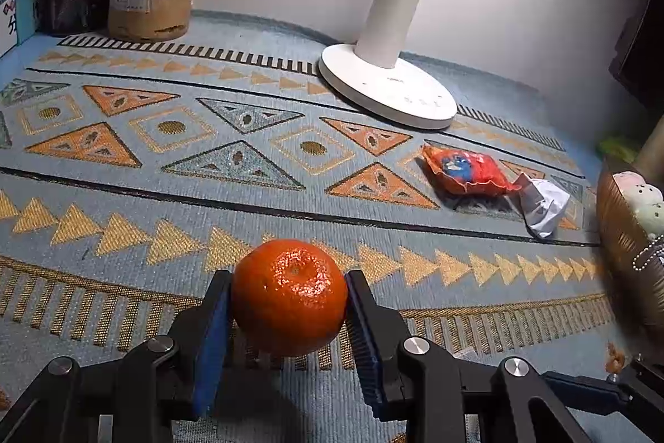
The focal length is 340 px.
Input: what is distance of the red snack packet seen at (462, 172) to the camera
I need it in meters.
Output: Roughly 0.233 meters from the viewpoint.
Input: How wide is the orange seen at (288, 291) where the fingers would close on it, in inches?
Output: Something like 1.4 inches.
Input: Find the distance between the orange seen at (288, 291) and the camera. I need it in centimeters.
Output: It's 9.9 centimeters away.
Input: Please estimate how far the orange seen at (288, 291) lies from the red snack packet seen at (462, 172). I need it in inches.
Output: It's about 7.6 inches.
